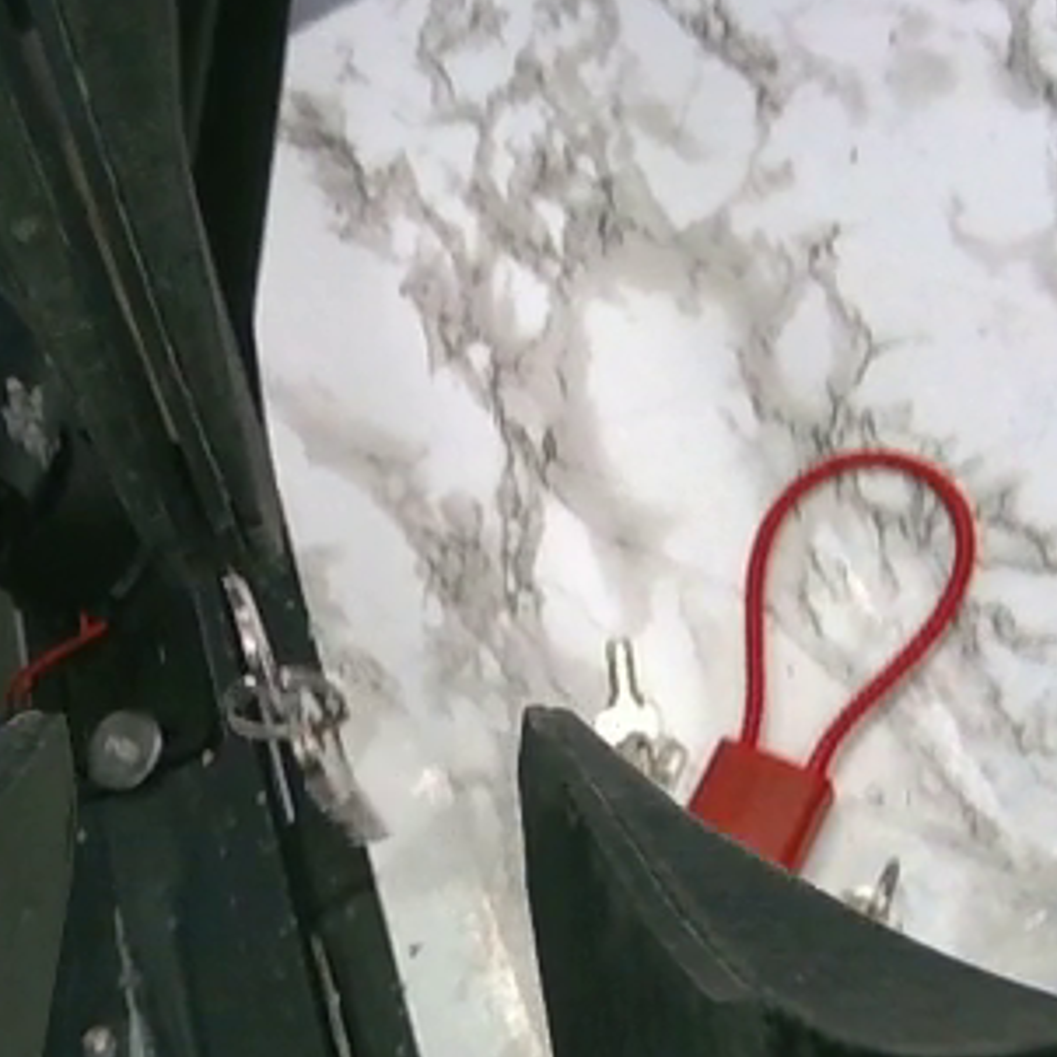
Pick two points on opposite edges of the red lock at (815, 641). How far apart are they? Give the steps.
Physical size ≈ 5.1 cm
Edge pixels: (747, 599), (890, 688)
Apparent size = √((890 − 747)² + (688 − 599)²) = 168 px
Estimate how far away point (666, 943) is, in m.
0.08
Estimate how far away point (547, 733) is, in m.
0.14
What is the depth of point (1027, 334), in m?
0.43
